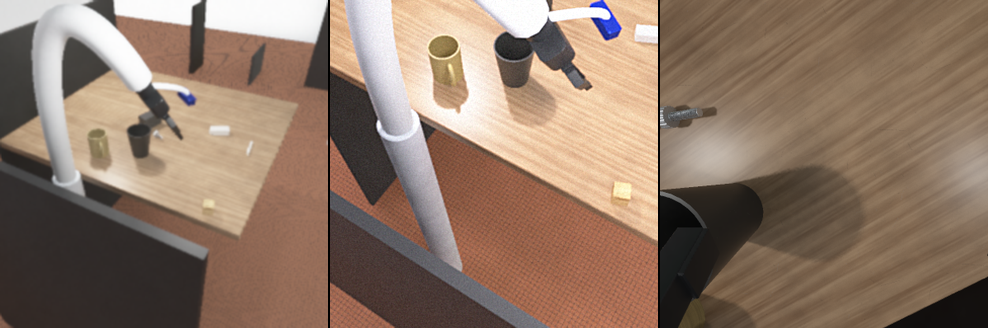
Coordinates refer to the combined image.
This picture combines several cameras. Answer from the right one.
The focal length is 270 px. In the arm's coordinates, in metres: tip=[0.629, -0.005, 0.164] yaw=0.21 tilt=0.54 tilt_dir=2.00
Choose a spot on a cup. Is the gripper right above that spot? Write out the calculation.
Cup: at (662, 217)
Spot straight below the gripper: (875, 170)
Gap right in the picture ~ -0.189 m
Gap up in the picture ~ -0.038 m
Picture right, in the arm's axes = (cos(yaw), sin(yaw)) = (cos(0.21), sin(0.21)) = (0.978, 0.208)
Picture up, in the arm's axes = (-sin(yaw), cos(yaw)) = (-0.208, 0.978)
Move = gap right * picture right + gap up * picture up = -0.189 * (0.978, 0.208) + (-0.038) * (-0.208, 0.978) = (-0.177, -0.076) m
Goal = tip + move = (0.629, -0.005) + (-0.177, -0.076) = (0.452, -0.081) m
Distance to move = sqrt((-0.177)**2 + (-0.076)**2) = 0.193 m
Lined up (within 0.02 m)? 0.193 >= 0.02, so no
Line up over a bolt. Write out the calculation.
Bolt: at (673, 117)
Spot straight below the gripper: (875, 170)
Gap right in the picture ~ -0.213 m
Gap up in the picture ~ 0.055 m
Picture right, in the arm's axes = (cos(yaw), sin(yaw)) = (cos(0.21), sin(0.21)) = (0.978, 0.208)
Picture up, in the arm's axes = (-sin(yaw), cos(yaw)) = (-0.208, 0.978)
Move = gap right * picture right + gap up * picture up = -0.213 * (0.978, 0.208) + 0.055 * (-0.208, 0.978) = (-0.220, 0.009) m
Goal = tip + move = (0.629, -0.005) + (-0.220, 0.009) = (0.409, 0.004) m
Distance to move = sqrt((-0.220)**2 + 0.009**2) = 0.220 m
Lined up already (within 0.02 m)? 0.220 >= 0.02, so no
